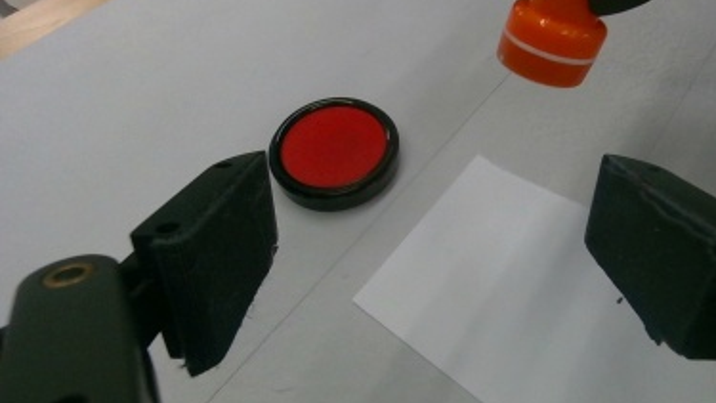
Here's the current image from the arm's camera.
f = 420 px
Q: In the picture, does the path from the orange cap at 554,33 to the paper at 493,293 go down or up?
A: Down
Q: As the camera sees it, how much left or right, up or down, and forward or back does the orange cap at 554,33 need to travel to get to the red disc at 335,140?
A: Left 7.4 centimetres / down 0.5 centimetres / forward 11.9 centimetres
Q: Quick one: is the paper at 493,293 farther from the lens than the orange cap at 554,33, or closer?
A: Farther
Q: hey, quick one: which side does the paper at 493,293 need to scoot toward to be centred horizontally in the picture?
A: Left
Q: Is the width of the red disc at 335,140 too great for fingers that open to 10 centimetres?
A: No
